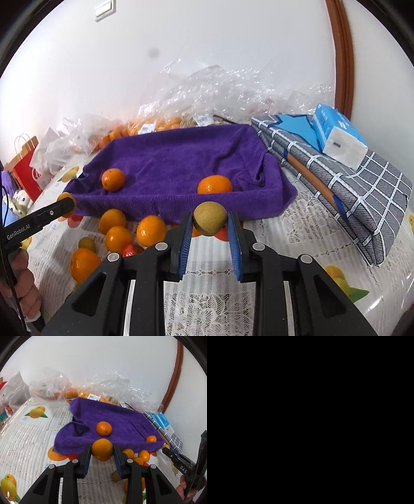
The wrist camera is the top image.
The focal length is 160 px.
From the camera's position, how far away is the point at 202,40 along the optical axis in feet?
1.120

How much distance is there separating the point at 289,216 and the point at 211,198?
0.098 metres

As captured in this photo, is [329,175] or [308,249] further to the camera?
[329,175]

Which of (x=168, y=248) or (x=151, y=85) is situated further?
(x=151, y=85)

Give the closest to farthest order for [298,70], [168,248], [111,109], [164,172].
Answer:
[168,248]
[164,172]
[298,70]
[111,109]

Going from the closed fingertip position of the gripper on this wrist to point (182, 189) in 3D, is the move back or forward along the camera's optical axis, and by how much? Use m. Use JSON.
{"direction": "forward", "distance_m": 0.094}

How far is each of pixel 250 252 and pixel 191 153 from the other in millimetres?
242

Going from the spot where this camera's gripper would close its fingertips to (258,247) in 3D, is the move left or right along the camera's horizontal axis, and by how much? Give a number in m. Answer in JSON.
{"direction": "right", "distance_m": 0.025}

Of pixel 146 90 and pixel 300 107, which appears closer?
pixel 300 107

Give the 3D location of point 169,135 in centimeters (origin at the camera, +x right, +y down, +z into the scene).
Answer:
(-8.9, -9.0, 33.5)

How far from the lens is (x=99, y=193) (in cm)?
22.8

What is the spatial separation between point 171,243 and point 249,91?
17.15 inches

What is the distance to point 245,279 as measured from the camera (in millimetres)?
65

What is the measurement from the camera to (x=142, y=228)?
0.149 m

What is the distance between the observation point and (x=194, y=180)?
23.6 centimetres

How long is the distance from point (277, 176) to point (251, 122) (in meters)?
0.167

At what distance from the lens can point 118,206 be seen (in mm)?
174

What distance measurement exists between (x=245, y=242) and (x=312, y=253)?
0.354ft

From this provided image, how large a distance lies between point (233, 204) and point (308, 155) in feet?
0.418

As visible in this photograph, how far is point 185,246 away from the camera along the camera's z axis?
86mm

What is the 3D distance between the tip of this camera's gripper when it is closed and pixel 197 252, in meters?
0.050

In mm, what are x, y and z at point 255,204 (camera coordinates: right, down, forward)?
(48, 29, 162)

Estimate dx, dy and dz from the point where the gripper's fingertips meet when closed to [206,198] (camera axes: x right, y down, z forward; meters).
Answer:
(-0.005, -0.014, 0.034)

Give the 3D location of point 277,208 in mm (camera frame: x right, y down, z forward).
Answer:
(76, 37, 165)

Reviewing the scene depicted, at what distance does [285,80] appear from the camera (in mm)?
397

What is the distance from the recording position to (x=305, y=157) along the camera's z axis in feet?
0.621

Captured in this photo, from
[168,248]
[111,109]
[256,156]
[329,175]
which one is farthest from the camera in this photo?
[111,109]
